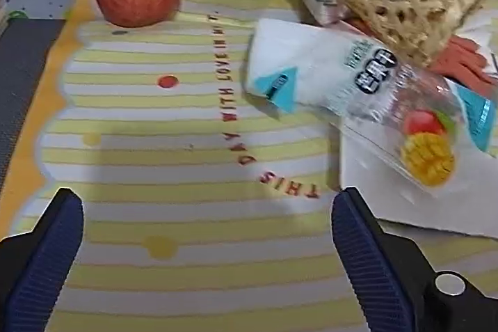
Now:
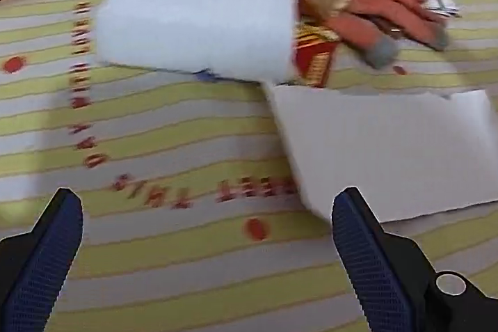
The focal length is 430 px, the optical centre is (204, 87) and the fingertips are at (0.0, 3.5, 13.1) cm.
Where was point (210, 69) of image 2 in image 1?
[327, 105]
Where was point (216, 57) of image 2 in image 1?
[331, 96]
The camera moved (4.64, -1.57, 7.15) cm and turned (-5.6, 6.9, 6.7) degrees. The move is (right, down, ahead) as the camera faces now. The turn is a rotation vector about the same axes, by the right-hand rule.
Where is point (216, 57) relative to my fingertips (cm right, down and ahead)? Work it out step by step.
Match in image 1: (331, 96)
Lens distortion: too large to triangulate
Estimated depth ≈ 21.6 cm
Right of the camera = (x − centre x) × depth / focal length = (216 − 204) × 21.6 / 430 = 0.6 cm
Down from the camera = (y − centre y) × depth / focal length = (57 − 87) × 21.6 / 430 = -1.5 cm
Offset = (right, down, depth) − fingertips = (0.6, -1.5, 21.6) − (0.0, 3.5, 13.1) = (0.6, -5.0, 8.5) cm
If I closed now, would that point be between the fingertips? no
